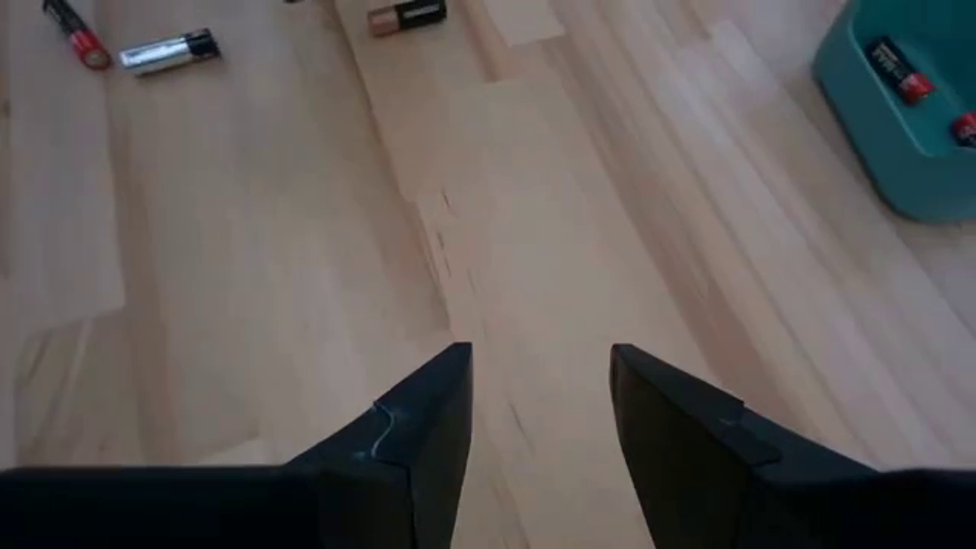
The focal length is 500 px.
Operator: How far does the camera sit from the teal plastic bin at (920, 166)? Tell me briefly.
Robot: The teal plastic bin at (920, 166) sits about 0.256 metres away.
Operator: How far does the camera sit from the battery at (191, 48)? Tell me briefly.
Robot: The battery at (191, 48) sits about 0.280 metres away.
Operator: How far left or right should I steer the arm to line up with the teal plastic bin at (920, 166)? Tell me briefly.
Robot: Roughly 0.213 metres to the right.
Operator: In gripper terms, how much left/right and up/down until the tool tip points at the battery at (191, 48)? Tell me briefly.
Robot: Slide 0.183 metres to the left and 0.080 metres up.
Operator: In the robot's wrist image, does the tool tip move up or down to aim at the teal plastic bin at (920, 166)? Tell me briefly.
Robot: I'd say up.
